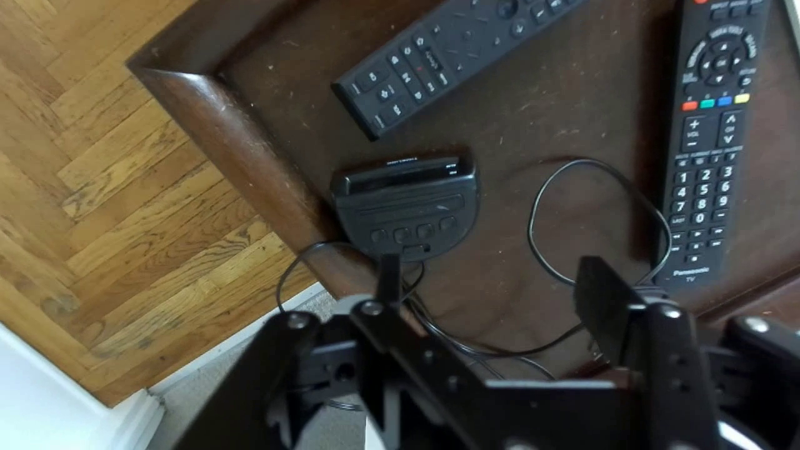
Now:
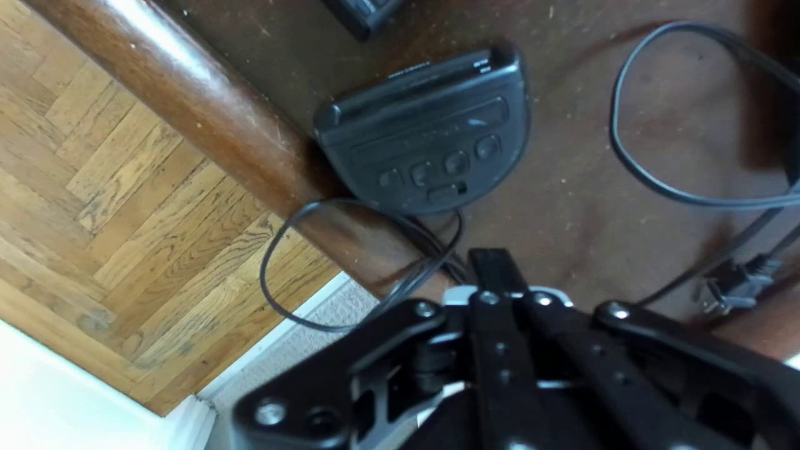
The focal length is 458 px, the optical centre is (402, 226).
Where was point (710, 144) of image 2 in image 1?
[602, 239]
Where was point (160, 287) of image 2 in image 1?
[132, 280]
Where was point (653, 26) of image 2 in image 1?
[567, 159]
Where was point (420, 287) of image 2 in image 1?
hidden
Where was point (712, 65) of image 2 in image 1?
[605, 188]
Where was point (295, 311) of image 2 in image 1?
[259, 319]
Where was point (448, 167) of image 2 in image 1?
[419, 233]
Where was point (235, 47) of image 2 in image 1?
[282, 131]
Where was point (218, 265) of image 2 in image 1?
[192, 267]
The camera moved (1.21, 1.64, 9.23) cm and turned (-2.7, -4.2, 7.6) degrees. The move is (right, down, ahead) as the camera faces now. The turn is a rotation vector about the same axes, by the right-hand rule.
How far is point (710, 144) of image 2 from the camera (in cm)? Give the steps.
Match in image 1: (602, 239)
Lens distortion: small
Without the rotation = (602, 239) rotated by (2.7, 4.2, -7.6) degrees = (642, 188)
Shift in x = 642 − 710 = -68 px
Pixels from centre = 642 − 402 = 240 px
Depth = (focal length × move right − pixels from centre × move ahead) ÷ shift = (458 × 1.21 − 240 × 9.23) ÷ (-68) = (554.18 − 2215.2) ÷ (-68) = -1661.02 ÷ (-68) = 24.4 cm
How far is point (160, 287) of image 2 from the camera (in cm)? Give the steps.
Match in image 1: (132, 280)
Lens distortion: small
Without the rotation = (132, 280) rotated by (2.7, 4.2, -7.6) degrees = (184, 288)
Shift in x = 184 − 160 = 24 px
Pixels from centre = 184 − 402 = -218 px
Depth = (focal length × move right − pixels from centre × move ahead) ÷ shift = (458 × 1.21 − (-218) × 9.23) ÷ 24 = (554.18 − (-2012.14)) ÷ 24 = 2566.32 ÷ 24 = 106.9 cm
